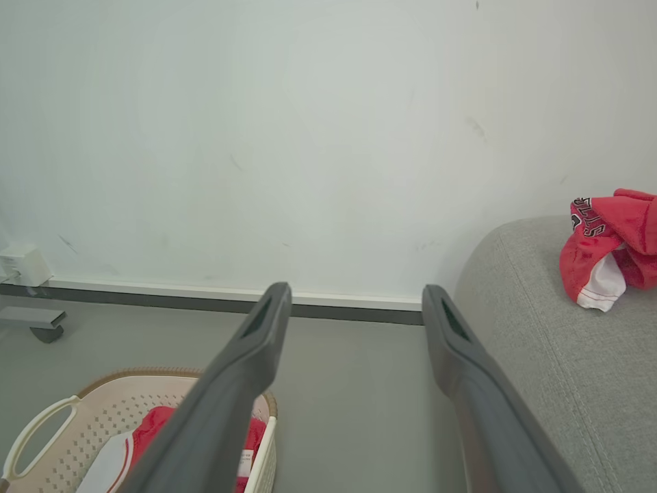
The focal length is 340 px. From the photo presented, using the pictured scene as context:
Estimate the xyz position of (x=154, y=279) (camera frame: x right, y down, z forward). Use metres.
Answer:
(-0.423, 0.080, 0.849)

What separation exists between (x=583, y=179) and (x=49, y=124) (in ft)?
3.248

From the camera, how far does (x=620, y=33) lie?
1.416 ft

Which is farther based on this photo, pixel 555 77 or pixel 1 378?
pixel 1 378

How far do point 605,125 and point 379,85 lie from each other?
35.8cm

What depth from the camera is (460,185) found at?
58.5cm

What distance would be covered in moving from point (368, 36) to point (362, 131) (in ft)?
0.439

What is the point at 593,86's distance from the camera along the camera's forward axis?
0.469 metres

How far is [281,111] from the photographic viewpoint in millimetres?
592

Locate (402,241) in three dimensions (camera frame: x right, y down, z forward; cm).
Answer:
(14.6, -1.1, 66.2)

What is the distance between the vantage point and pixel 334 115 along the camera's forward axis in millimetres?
576

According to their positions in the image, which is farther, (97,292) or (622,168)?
(97,292)

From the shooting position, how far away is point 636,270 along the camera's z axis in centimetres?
26.0

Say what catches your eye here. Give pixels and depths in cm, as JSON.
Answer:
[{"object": "seat", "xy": [642, 383], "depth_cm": 20.3}]

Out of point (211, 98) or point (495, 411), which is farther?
point (211, 98)

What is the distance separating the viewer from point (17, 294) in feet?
3.111

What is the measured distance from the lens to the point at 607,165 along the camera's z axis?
1.681 ft

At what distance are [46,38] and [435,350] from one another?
32.65 inches
